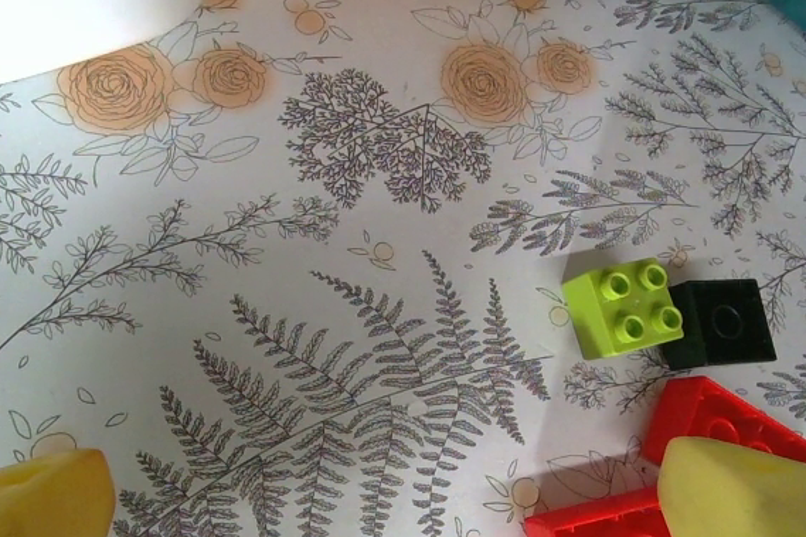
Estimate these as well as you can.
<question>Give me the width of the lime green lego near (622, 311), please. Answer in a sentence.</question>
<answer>Width-wise, the lime green lego near (622, 311) comes in at 0.035 metres.</answer>
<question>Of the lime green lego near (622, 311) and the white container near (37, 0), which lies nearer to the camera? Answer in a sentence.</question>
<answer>Of the lime green lego near (622, 311) and the white container near (37, 0), the one in front from the camera's view is the white container.</answer>
